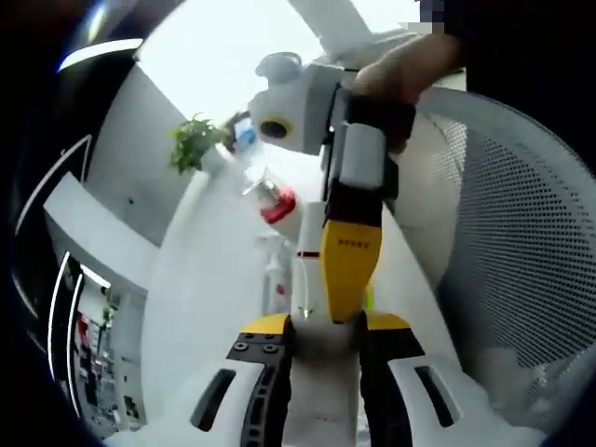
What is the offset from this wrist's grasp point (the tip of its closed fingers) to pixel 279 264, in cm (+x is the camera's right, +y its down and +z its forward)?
(-5.6, 0.5, 18.1)

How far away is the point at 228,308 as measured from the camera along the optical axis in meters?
0.337

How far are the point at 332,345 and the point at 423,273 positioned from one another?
0.524 feet

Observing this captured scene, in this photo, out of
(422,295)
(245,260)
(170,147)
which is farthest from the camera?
(170,147)

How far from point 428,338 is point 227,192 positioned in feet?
2.332

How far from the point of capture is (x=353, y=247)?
0.287 ft

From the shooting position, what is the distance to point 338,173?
0.302ft

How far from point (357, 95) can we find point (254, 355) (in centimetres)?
14.9

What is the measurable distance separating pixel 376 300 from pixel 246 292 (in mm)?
237

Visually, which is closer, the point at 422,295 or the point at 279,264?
the point at 422,295

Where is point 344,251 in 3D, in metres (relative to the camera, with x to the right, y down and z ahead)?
(0.012, 0.010, 0.087)

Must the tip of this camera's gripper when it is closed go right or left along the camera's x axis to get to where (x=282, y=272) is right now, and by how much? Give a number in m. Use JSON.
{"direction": "left", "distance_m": 0.050}

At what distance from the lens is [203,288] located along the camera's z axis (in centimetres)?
42.2

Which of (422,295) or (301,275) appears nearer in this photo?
(301,275)

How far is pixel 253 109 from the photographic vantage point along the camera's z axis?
0.407ft

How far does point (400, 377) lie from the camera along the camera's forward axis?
47 millimetres

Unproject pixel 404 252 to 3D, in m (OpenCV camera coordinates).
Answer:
(0.108, 0.030, 0.226)

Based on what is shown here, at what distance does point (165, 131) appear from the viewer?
5.378 ft

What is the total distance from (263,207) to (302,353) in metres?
0.135

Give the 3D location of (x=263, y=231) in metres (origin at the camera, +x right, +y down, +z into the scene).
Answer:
(-0.112, 0.005, 0.402)

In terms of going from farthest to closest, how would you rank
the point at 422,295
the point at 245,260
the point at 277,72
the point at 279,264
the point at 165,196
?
1. the point at 165,196
2. the point at 245,260
3. the point at 279,264
4. the point at 422,295
5. the point at 277,72

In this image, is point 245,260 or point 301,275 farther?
point 245,260

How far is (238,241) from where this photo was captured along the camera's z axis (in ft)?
1.428

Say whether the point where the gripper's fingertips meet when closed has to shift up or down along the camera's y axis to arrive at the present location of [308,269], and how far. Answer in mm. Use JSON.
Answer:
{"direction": "up", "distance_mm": 27}

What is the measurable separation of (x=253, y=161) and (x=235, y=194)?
16.2 centimetres

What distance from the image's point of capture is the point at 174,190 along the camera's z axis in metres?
2.179

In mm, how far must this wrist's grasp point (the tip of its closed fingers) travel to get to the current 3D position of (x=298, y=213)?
95
